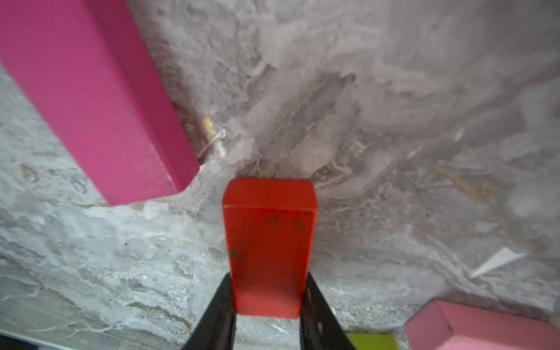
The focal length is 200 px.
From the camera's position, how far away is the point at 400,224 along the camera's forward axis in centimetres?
7.4

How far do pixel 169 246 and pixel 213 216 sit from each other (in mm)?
31

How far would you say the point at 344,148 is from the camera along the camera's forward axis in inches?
2.44

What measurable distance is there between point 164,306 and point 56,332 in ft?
0.393

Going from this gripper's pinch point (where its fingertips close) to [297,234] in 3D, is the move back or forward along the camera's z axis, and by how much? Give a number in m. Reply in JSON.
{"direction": "back", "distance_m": 0.033}

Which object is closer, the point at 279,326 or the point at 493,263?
the point at 493,263

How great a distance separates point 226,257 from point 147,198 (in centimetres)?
4.8

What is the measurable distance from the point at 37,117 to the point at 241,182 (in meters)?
0.074

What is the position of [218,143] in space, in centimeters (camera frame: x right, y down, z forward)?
(-1.7, -0.9, 6.5)

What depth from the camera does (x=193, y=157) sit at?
0.065m

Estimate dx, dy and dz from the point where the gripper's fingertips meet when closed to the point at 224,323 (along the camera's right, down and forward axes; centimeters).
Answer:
(-1.6, -0.1, -2.6)

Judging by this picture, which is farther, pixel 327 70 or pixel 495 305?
pixel 495 305

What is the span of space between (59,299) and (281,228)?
171 millimetres

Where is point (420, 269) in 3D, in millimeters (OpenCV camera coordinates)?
(66, 39, 85)

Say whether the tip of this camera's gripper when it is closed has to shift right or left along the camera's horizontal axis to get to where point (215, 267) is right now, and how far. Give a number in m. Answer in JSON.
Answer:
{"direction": "left", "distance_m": 0.027}

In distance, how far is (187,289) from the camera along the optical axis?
109 mm

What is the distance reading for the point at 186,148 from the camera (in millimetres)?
62

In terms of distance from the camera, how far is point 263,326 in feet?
0.399

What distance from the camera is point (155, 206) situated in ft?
0.269

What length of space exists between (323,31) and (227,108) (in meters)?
0.031

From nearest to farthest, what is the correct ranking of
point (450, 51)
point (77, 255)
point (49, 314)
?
1. point (450, 51)
2. point (77, 255)
3. point (49, 314)

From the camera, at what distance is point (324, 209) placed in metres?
0.074

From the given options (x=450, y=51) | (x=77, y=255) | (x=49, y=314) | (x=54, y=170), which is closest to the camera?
(x=450, y=51)

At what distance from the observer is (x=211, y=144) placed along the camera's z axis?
0.214 ft

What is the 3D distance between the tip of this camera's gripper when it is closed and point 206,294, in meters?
0.041

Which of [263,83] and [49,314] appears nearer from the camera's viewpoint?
[263,83]

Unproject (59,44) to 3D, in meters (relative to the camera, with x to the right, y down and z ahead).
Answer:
(-0.045, -0.026, 0.042)
